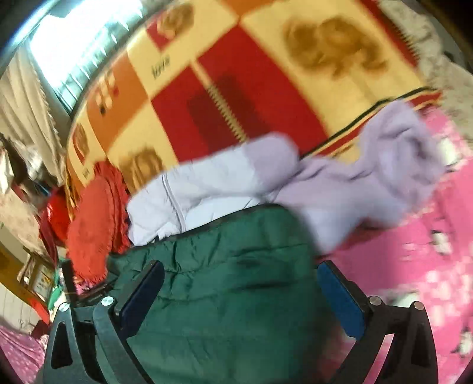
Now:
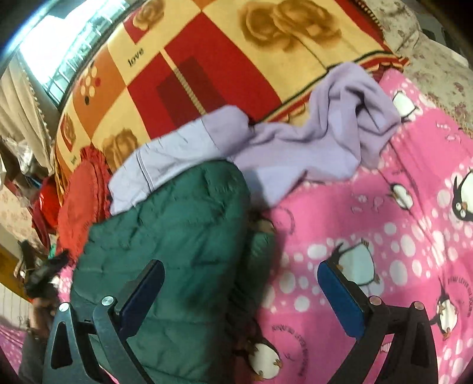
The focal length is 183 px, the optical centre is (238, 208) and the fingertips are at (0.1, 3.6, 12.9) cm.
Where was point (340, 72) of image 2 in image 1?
[392, 110]
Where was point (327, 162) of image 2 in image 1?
[377, 206]
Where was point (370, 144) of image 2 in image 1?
[419, 190]
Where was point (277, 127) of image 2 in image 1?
[326, 163]
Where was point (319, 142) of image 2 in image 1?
[367, 181]
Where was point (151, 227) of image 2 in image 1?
[193, 276]
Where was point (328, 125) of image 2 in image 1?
[377, 165]
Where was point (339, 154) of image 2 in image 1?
[388, 197]
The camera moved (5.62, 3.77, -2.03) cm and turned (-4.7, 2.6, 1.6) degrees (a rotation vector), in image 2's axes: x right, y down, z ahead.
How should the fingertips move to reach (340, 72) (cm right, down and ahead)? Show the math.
Match in image 1: (392, 110)
Lens distortion: too large to triangulate
Estimated depth ≈ 16.7 cm
Right of the camera ≈ 13.9 cm
Down from the camera ≈ -18.7 cm
From the fingertips = (right, down, depth) − fingertips = (13.9, -18.7, 16.7) − (0.1, 3.6, 12.9) = (13.8, -22.3, 3.8) cm
Between the fingers? no
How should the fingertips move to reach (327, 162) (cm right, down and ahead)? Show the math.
Match in image 1: (377, 206)
Lens distortion: too large to triangulate
Estimated depth ≈ 21.6 cm
Right of the camera ≈ 11.8 cm
Down from the camera ≈ -6.1 cm
From the fingertips = (right, down, depth) − fingertips = (11.8, -6.1, 21.6) − (0.1, 3.6, 12.9) = (11.7, -9.7, 8.7) cm
Between the fingers? no
